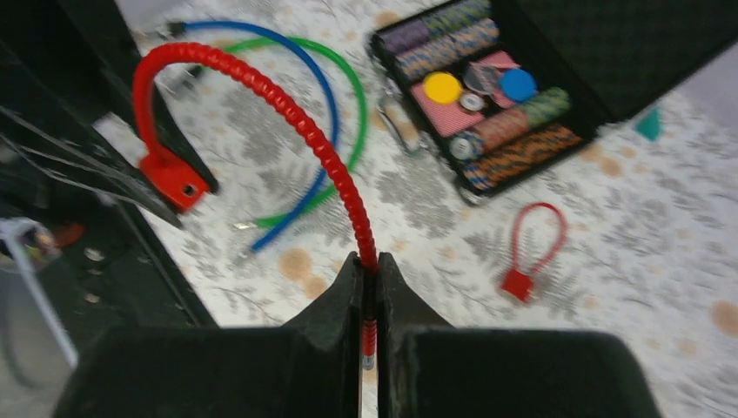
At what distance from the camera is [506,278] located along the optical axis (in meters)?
0.45

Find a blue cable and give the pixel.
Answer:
(331,98)

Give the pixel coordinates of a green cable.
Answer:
[362, 111]

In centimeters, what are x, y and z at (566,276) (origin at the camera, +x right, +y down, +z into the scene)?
(24.1, 7.8, 46.4)

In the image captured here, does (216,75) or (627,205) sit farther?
(216,75)

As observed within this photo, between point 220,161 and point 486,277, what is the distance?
1.260 ft

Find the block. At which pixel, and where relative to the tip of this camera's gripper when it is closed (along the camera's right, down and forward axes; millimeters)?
(178, 183), offset (-97, -33, 39)

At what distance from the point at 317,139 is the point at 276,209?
1.300 feet

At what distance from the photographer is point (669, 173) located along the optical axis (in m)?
0.51

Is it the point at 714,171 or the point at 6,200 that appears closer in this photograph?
the point at 6,200

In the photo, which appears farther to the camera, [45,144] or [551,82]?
[551,82]

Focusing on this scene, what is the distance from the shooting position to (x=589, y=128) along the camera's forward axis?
0.49 meters

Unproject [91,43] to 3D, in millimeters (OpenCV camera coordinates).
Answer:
(-117, -71, 156)

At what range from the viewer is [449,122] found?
511 millimetres

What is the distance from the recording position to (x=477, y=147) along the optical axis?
1.584 ft

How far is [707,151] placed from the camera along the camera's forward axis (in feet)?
1.71

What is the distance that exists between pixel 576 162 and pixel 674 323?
0.23 m

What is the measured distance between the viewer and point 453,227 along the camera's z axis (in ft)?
1.59

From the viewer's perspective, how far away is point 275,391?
0.101ft

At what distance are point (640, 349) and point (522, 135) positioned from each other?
0.29 metres
